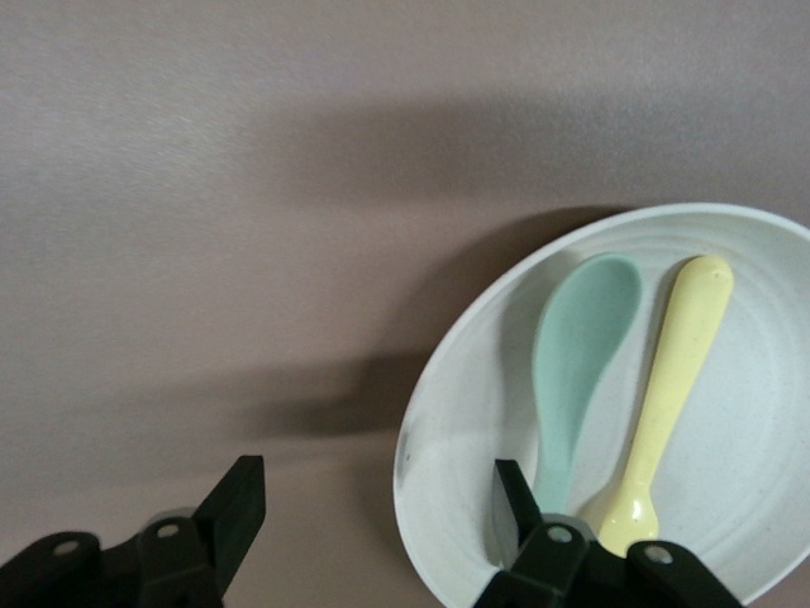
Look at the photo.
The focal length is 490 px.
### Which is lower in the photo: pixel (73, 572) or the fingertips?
Pixel (73, 572).

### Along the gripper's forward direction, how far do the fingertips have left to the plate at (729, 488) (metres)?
Roughly 0.063 meters.

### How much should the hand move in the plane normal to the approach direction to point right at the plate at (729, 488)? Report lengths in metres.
0.161 meters to the right, then 0.028 meters down.

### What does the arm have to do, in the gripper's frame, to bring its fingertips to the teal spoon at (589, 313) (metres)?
0.075 meters to the right, then 0.060 meters up, then 0.017 meters forward.

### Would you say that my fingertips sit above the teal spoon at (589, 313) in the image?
No.

